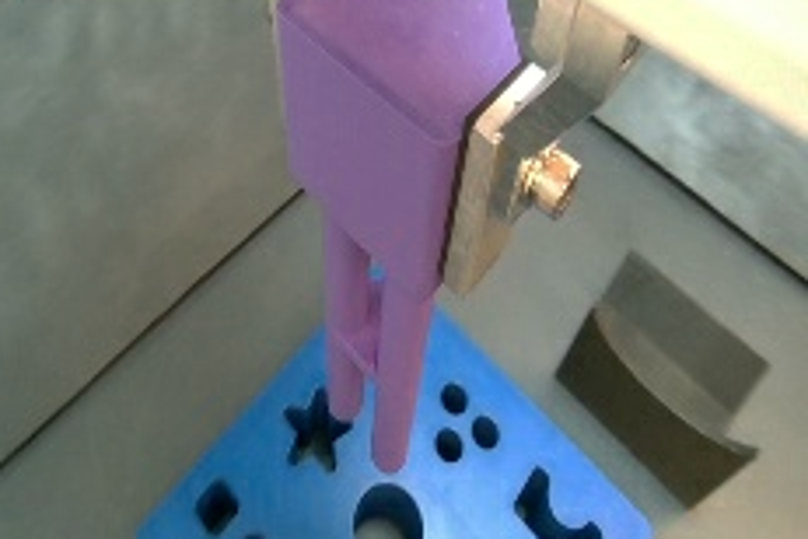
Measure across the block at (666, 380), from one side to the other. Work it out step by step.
Physical span ≈ 12.0 cm
Opposite edges: (617, 439), (717, 322)
Span in pixels = √((717 − 617)² + (439 − 322)²) = 154 px
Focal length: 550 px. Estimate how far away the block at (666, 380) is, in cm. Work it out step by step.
Distance = focal length × physical span / span in pixels = 550 × 12.0 / 154 = 42.9 cm
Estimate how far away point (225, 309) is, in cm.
45.8
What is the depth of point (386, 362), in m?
0.191
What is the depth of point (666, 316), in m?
0.462
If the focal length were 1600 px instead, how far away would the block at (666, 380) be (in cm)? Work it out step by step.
Distance = focal length × physical span / span in pixels = 1600 × 12.0 / 154 = 124.7 cm
